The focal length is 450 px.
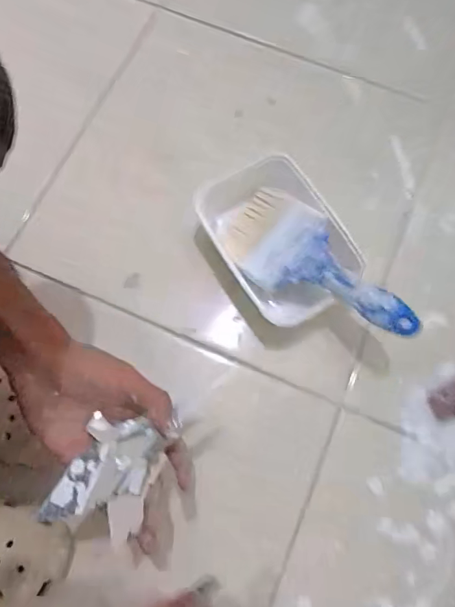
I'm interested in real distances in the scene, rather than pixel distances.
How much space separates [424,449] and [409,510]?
0.197 ft

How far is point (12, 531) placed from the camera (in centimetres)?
38.0

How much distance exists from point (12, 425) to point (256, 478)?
23.6 cm

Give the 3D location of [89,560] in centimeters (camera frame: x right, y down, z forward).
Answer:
(-12.7, 23.7, 41.0)

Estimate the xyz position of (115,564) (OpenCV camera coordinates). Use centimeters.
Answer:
(-10.4, 24.1, 41.1)

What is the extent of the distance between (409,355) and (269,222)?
0.204 meters

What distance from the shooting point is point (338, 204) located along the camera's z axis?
53.4cm

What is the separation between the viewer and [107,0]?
2.019 ft

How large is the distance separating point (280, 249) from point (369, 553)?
1.000 feet

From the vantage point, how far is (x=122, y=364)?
0.331 metres

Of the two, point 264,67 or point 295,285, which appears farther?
point 264,67

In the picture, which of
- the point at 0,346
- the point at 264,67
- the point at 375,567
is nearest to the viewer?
the point at 0,346

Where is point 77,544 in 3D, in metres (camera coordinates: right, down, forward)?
(-0.140, 0.225, 0.416)

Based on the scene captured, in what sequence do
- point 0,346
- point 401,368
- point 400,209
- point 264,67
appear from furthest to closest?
point 264,67 > point 400,209 > point 401,368 > point 0,346

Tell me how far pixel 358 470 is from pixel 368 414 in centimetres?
5.7

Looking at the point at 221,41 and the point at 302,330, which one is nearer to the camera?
the point at 302,330

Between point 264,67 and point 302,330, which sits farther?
point 264,67

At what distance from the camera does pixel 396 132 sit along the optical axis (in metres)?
0.542

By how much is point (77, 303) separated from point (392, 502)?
1.246 feet

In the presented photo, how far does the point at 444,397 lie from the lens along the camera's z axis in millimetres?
456

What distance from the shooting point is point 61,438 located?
0.328 meters

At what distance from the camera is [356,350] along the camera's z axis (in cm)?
47.1

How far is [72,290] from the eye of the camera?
48.8cm
